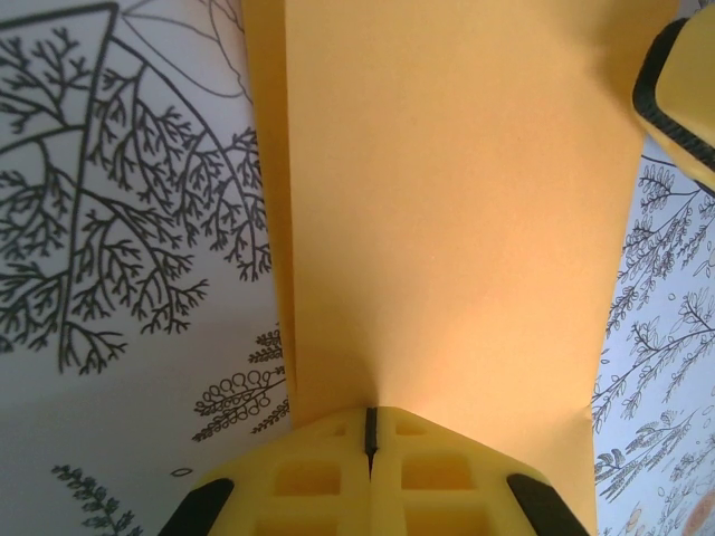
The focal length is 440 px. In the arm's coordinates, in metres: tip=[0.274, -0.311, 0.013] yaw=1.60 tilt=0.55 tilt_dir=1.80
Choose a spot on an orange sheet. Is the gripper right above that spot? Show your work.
Orange sheet: pixel (460, 139)
Going straight down, the gripper lands at: (368, 426)
Error right in the picture ≈ 0.020 m
Error up in the picture ≈ 0.058 m
Picture right, in the arm's axes = (cos(yaw), sin(yaw)) = (cos(1.60), sin(1.60)) = (-0.029, 1.000)
Picture up, in the arm's axes = (-sin(yaw), cos(yaw)) = (-1.000, -0.029)
Move = error right * picture right + error up * picture up = 0.020 * (-0.029, 1.000) + 0.058 * (-1.000, -0.029) = (-0.059, 0.018) m
Target = tip + move = (0.274, -0.311) + (-0.059, 0.018) = (0.215, -0.293) m
Distance to move = sqrt((-0.059)^2 + 0.018^2) = 0.062 m
Lined up (within 0.02 m)? 0.062 >= 0.02, so no
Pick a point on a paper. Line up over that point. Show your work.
Paper: pixel (142, 374)
Going straight down, the gripper lands at: (368, 426)
Error right in the picture ≈ -0.040 m
Error up in the picture ≈ 0.027 m
Picture right, in the arm's axes = (cos(yaw), sin(yaw)) = (cos(1.60), sin(1.60)) = (-0.029, 1.000)
Picture up, in the arm's axes = (-sin(yaw), cos(yaw)) = (-1.000, -0.029)
Move = error right * picture right + error up * picture up = -0.040 * (-0.029, 1.000) + 0.027 * (-1.000, -0.029) = (-0.026, -0.041) m
Target = tip + move = (0.274, -0.311) + (-0.026, -0.041) = (0.248, -0.352) m
Distance to move = sqrt((-0.026)^2 + (-0.041)^2) = 0.049 m
Already lined up (within 0.02 m)? 0.049 >= 0.02, so no
